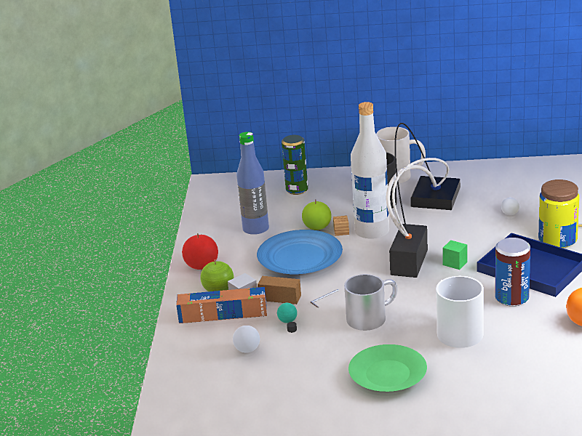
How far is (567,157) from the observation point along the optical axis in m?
2.87

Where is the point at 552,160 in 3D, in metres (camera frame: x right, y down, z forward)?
(0.624, -0.138, 2.860)

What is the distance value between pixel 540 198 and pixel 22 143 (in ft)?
8.92

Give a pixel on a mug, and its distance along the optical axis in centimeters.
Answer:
[367,301], 227.2 centimeters

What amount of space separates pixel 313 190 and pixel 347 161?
0.21 m

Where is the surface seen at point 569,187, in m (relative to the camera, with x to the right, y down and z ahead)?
(0.576, -0.062, 2.474)

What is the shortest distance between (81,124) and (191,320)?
2677 millimetres

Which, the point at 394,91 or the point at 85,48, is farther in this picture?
the point at 85,48

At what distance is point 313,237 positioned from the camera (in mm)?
2605

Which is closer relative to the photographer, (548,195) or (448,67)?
(548,195)

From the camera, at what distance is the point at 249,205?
2624mm

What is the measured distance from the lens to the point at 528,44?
2.83m

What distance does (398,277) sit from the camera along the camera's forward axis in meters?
2.46

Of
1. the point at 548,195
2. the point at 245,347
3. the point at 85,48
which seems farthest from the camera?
the point at 85,48

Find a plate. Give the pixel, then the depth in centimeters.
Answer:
[388, 368], 218.9 centimeters

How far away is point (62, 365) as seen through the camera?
362.0 centimetres

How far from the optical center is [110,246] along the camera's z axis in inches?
166.36

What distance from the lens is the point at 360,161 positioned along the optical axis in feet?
8.26

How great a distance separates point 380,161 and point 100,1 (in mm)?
2581
